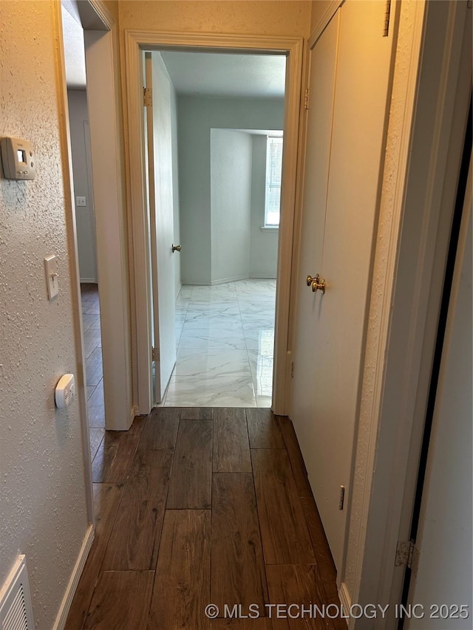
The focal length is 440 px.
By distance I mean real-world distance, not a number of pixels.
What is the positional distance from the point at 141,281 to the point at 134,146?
70cm

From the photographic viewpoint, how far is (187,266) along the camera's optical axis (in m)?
6.18

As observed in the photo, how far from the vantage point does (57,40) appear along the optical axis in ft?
4.16

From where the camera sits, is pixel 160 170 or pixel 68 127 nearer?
pixel 68 127

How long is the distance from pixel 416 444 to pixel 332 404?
0.46m

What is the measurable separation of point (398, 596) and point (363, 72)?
1597mm

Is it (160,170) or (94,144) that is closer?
(94,144)

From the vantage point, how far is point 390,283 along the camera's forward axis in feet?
3.66

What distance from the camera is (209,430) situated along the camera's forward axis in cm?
247

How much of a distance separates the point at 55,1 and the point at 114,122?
2.81 ft

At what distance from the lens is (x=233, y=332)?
13.8 ft

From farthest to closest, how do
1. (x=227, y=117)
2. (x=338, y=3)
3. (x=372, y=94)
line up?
(x=227, y=117) → (x=338, y=3) → (x=372, y=94)

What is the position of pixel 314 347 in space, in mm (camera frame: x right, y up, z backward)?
(347, -145, -1941)

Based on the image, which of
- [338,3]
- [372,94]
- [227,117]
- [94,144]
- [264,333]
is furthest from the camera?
[227,117]

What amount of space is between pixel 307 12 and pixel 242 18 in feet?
1.05

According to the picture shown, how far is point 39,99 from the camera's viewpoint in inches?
45.1

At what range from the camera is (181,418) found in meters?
2.60

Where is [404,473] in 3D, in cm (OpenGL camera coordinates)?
(47, -44, -121)

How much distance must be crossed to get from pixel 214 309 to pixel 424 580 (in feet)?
13.0

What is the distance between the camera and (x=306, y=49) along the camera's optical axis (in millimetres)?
2156

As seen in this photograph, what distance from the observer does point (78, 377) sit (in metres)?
1.51

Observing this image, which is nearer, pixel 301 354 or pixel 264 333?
pixel 301 354

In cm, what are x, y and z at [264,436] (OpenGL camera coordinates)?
(16, -67, -243)
